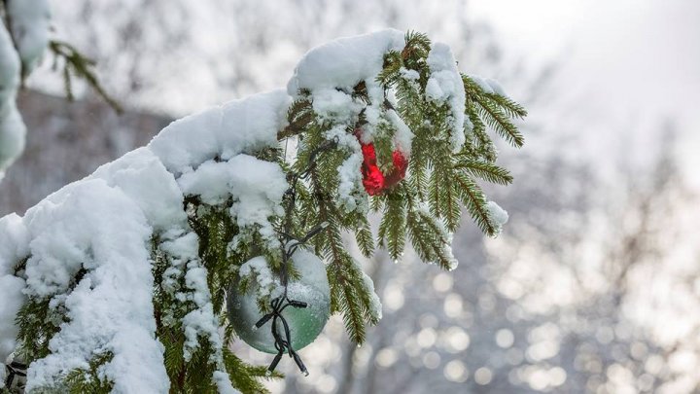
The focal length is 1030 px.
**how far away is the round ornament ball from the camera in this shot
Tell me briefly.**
Roughly 786 millimeters.

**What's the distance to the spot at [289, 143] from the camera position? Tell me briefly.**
About 858 millimeters.

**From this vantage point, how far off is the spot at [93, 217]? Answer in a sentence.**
It's roughly 780 millimeters from the lens.

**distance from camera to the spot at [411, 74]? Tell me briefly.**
Depth: 822 millimeters.

